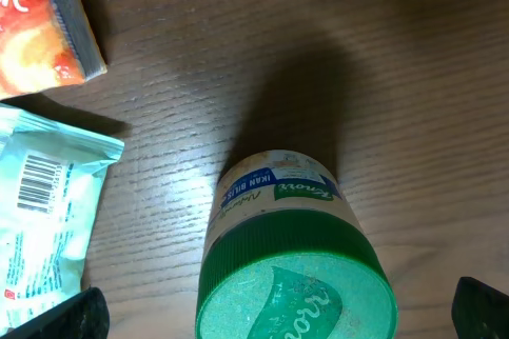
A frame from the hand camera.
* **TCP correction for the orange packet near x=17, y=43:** 87 mm left, 68 mm up
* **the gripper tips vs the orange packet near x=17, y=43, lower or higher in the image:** lower
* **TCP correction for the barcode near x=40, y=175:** 98 mm left, 17 mm up
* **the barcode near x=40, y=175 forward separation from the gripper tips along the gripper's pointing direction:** 59 mm
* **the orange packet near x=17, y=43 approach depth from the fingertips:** 52 mm
